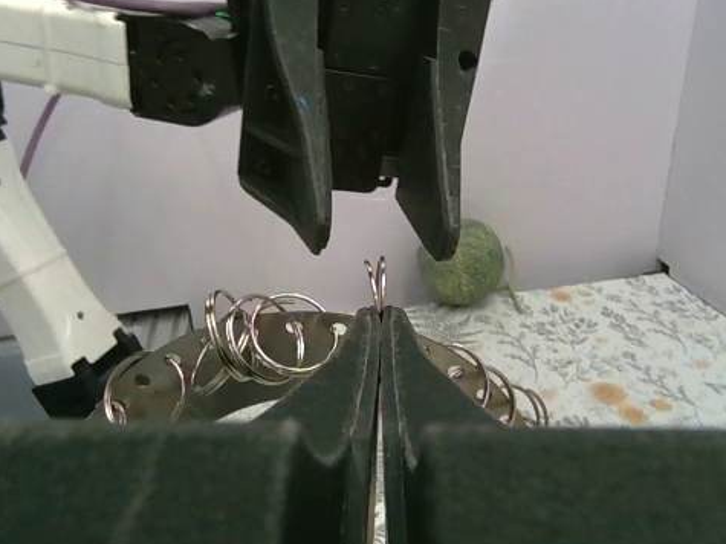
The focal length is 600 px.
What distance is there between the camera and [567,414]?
63.4 cm

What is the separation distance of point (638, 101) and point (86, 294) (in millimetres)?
766

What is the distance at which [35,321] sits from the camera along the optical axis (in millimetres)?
476

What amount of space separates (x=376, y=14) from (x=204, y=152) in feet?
1.932

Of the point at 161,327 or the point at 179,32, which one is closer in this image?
the point at 179,32

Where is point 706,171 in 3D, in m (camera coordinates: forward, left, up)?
(0.827, -0.491, 0.143)

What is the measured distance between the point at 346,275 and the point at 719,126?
22.07 inches

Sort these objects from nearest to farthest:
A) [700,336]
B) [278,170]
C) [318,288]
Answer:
1. [278,170]
2. [700,336]
3. [318,288]

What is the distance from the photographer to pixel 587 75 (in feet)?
2.682

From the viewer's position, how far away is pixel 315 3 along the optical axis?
0.207 metres

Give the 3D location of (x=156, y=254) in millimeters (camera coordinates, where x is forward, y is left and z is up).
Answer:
(820, 278, 24)

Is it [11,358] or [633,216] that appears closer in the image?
[11,358]

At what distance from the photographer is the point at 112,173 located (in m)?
0.763

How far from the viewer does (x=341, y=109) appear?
9.32 inches

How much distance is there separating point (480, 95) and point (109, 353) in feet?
1.856

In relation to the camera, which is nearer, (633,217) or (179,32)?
(179,32)

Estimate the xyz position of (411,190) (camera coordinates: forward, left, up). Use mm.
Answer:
(228, -19, 31)

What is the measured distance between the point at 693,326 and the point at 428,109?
0.708 metres

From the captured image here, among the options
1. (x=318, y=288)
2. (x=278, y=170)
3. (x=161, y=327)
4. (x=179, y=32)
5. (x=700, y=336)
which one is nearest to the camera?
(x=278, y=170)

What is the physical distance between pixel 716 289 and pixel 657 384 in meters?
0.263

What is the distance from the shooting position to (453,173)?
20.0cm

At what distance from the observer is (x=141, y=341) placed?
798 millimetres

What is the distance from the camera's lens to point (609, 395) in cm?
65.9
